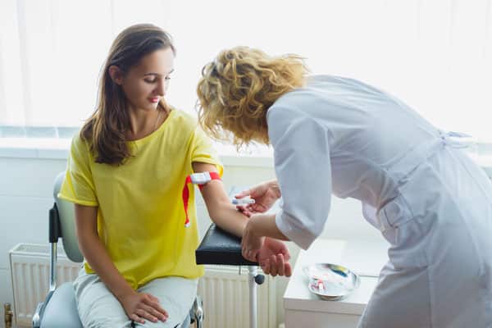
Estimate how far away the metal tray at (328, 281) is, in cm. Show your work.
Opposite edges: (306, 280), (358, 280)
Actual size: about 16.0 cm
Size in pixels = 358 - 306 = 52 px
Focal length: about 580 px
Depth = focal length * actual size / size in pixels = 580 * 16.0 / 52 = 178.5 cm
